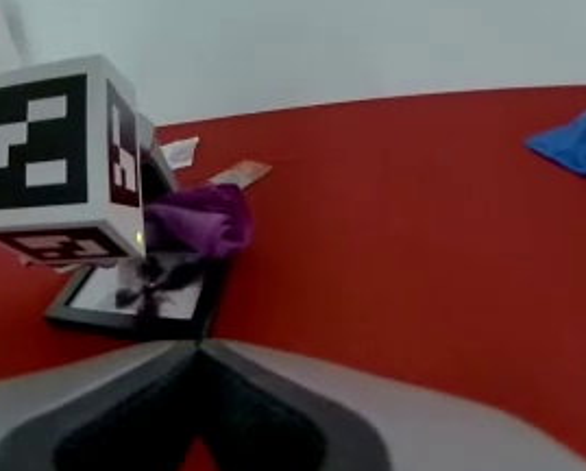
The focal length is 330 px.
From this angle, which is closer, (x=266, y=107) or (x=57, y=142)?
(x=57, y=142)

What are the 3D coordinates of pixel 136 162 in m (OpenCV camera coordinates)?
(-0.079, -0.036, 0.152)

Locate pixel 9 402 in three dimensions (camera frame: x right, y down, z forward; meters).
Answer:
(-0.059, 0.041, 0.054)

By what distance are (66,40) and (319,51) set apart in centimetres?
57.2

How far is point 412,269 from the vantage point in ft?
0.967

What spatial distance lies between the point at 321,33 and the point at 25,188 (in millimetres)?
621

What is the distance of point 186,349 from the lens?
0.102 meters

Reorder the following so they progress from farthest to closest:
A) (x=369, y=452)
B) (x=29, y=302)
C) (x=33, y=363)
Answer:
(x=29, y=302) → (x=33, y=363) → (x=369, y=452)

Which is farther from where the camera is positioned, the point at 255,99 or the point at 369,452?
the point at 255,99

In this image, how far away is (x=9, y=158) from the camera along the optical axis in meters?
0.094

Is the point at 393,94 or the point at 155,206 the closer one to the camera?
the point at 155,206

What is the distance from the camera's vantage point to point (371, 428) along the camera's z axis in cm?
6.9

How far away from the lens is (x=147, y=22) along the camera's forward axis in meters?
0.539

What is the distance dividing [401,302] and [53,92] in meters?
0.269

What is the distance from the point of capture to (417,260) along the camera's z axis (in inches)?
11.89

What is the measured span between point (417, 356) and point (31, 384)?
0.745 feet

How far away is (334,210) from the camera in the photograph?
0.369 metres

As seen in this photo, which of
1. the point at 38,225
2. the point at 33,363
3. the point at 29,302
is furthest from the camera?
the point at 29,302

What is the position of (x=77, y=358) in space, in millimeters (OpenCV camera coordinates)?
(-162, 105, 220)

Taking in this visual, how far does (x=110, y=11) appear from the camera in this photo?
51.6 cm

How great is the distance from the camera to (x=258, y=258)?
0.316m

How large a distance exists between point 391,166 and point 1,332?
480 mm

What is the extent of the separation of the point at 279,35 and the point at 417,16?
26.7 centimetres
